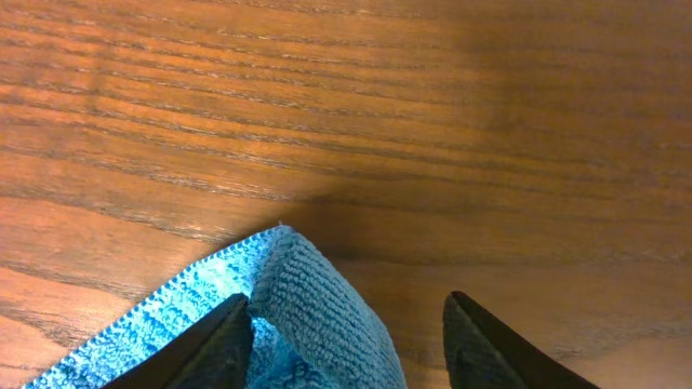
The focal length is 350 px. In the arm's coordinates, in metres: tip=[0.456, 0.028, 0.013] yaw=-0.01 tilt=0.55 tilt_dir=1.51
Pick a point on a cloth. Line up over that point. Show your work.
Cloth: at (322, 347)
Going straight down, the gripper lands at: (342, 321)
Error right in the picture ≈ -0.005 m
Error up in the picture ≈ -0.005 m
Picture right, in the arm's axes = (cos(yaw), sin(yaw)) = (cos(-0.01), sin(-0.01)) = (1.000, -0.010)
Picture up, in the arm's axes = (-sin(yaw), cos(yaw)) = (0.010, 1.000)
Move = error right · picture right + error up · picture up = -0.005 · (1.000, -0.010) + (-0.005) · (0.010, 1.000) = (-0.005, -0.005) m
Target = tip + move = (0.456, 0.028) + (-0.005, -0.005) = (0.451, 0.023) m
Distance to move = √((-0.005)² + (-0.005)²) = 0.007 m
Lined up before the move (within 0.02 m)? 0.007 < 0.02, so yes
